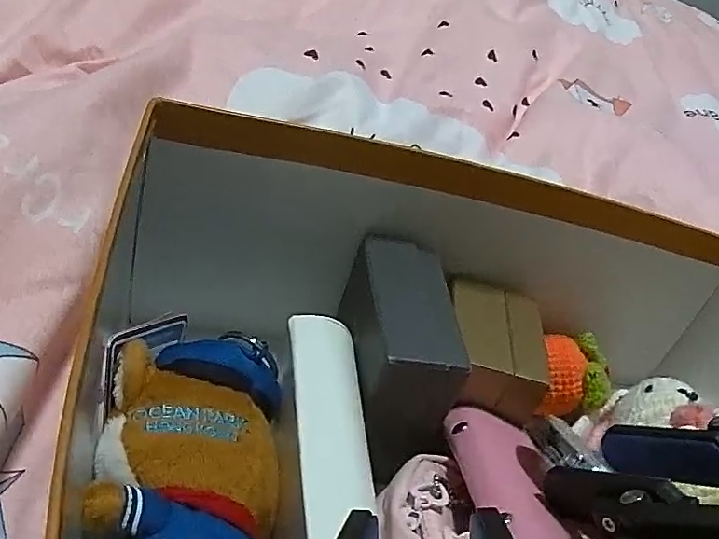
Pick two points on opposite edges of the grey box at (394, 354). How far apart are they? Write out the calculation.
True size: about 4.0 cm
Opposite edges: (356, 363), (461, 339)
Size in pixels = sqrt((461 - 356)^2 + (363 - 339)^2) = 108 px
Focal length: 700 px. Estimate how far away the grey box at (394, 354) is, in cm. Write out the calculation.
Depth = focal length * true size / size in pixels = 700 * 4.0 / 108 = 25.9 cm
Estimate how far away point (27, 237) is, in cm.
25.0
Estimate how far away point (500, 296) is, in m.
0.32
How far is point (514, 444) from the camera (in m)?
0.25
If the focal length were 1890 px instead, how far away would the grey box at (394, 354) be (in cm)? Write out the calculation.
Depth = focal length * true size / size in pixels = 1890 * 4.0 / 108 = 70.0 cm
